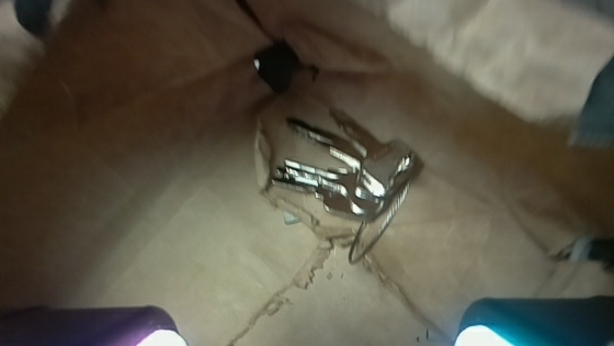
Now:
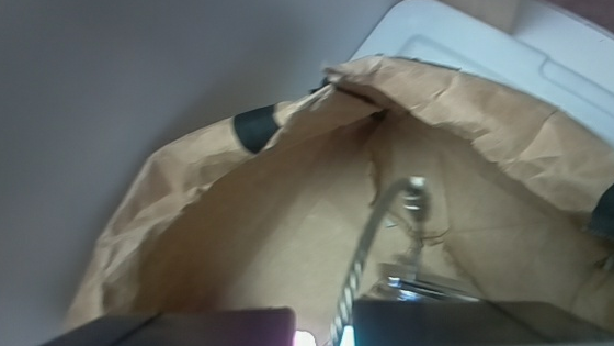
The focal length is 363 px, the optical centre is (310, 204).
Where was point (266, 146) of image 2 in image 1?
[54, 15]
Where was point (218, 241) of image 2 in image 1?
[45, 238]
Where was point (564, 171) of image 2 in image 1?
[529, 49]
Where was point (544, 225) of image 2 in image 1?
[482, 218]
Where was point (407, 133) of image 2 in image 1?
[313, 106]
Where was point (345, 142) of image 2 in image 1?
[237, 117]
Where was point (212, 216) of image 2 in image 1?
[33, 199]
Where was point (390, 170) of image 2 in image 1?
[292, 151]
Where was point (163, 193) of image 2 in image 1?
out of view
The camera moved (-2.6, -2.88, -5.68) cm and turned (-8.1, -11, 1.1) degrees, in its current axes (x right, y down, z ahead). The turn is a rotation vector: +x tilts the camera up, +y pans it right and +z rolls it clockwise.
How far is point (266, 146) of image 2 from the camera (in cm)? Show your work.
In image 1: (54, 15)
Lens distortion: too large to triangulate
Estimated depth ≈ 13.4 cm
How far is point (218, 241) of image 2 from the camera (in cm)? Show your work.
In image 1: (45, 238)
Lens distortion: too large to triangulate
Estimated depth ≈ 22.6 cm
